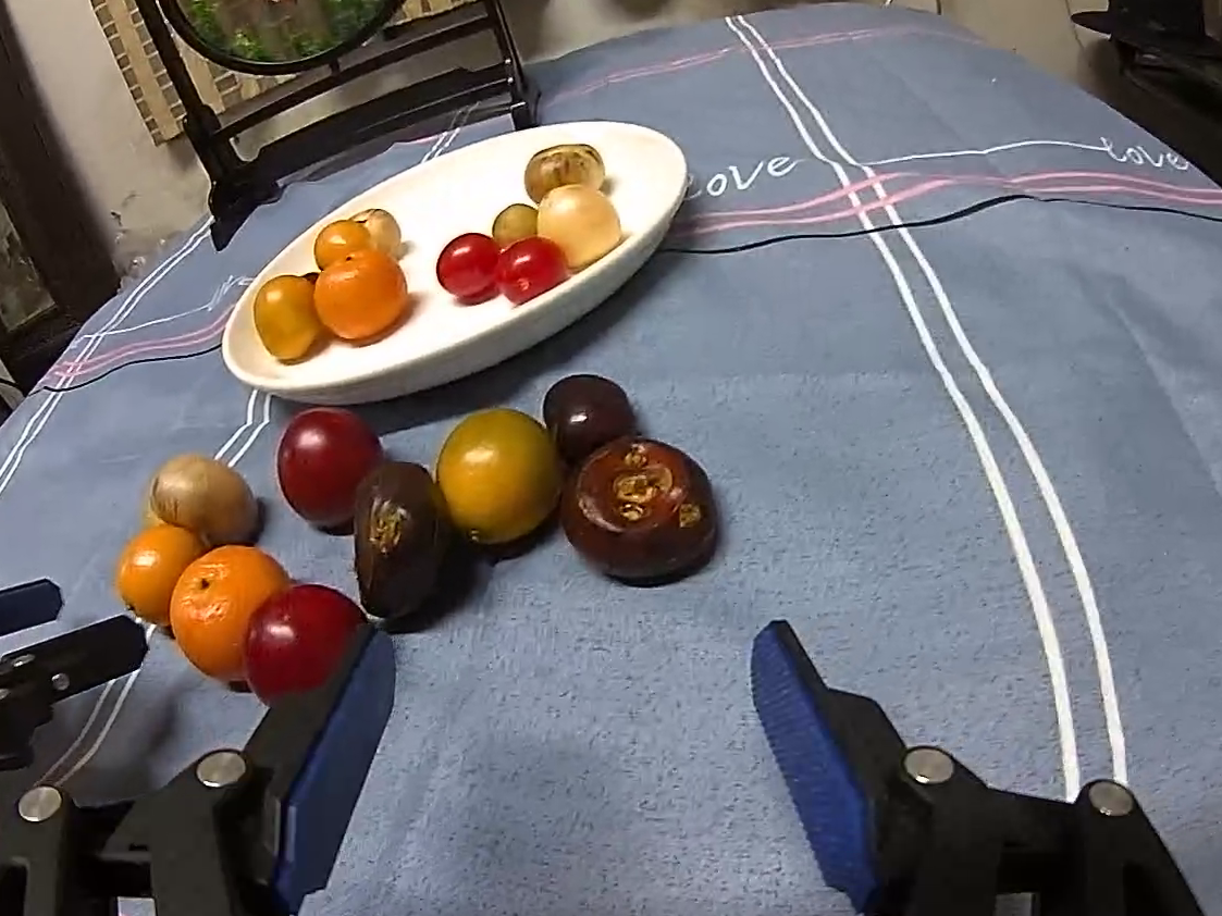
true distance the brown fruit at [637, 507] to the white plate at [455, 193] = 31.3 cm
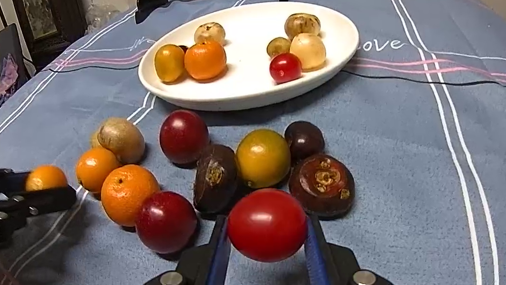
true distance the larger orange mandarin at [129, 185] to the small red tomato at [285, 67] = 17.0 cm
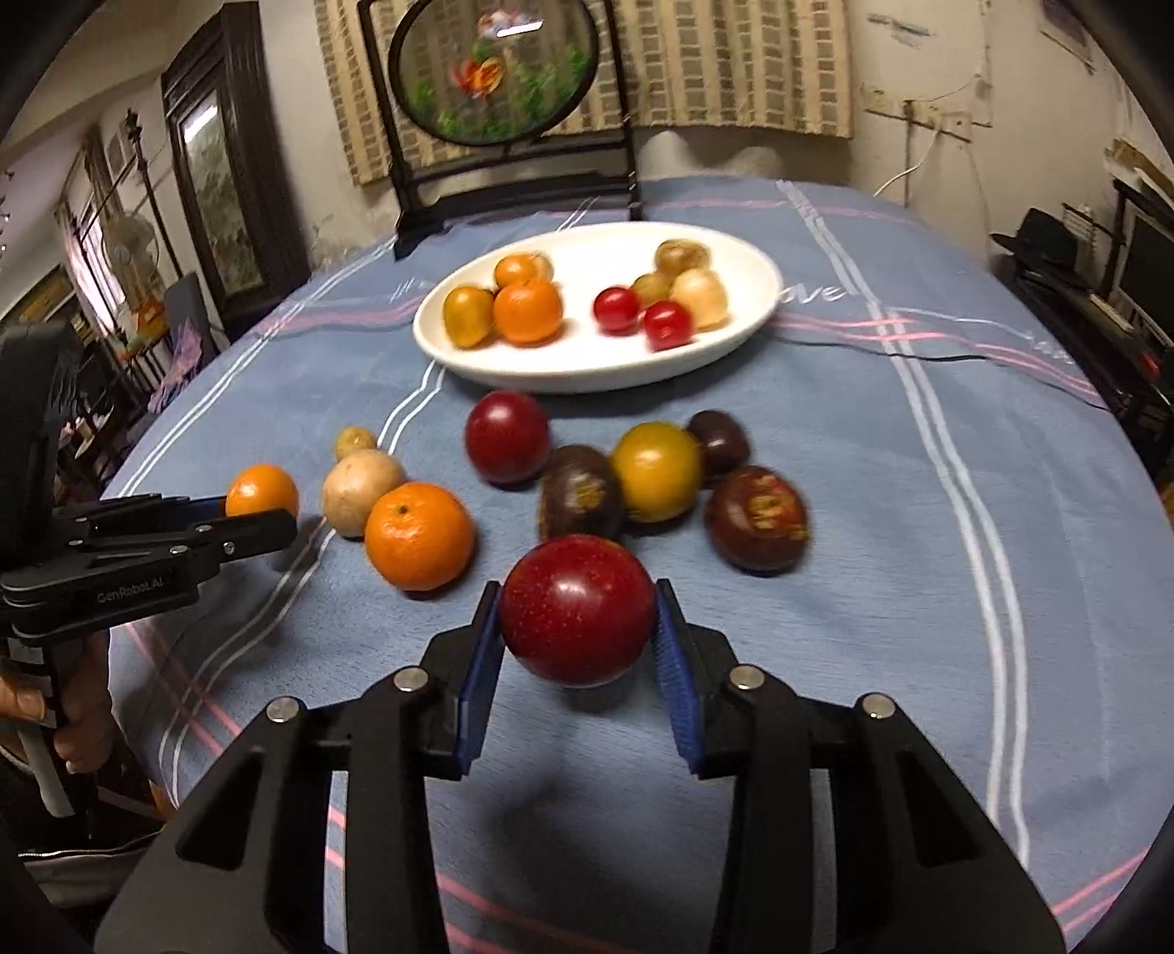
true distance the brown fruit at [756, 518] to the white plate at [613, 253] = 30.7 cm
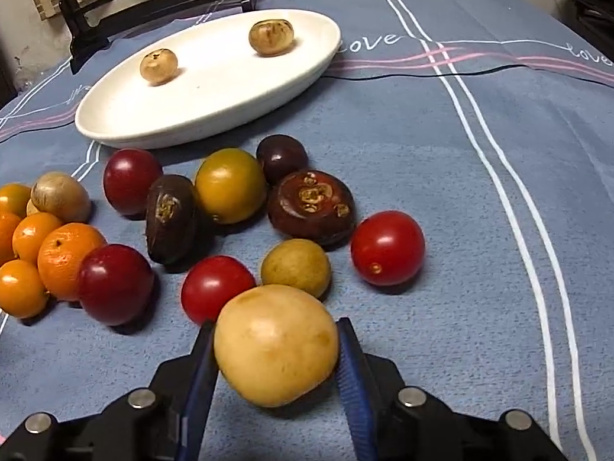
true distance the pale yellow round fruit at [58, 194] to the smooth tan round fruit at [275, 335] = 18.5 cm
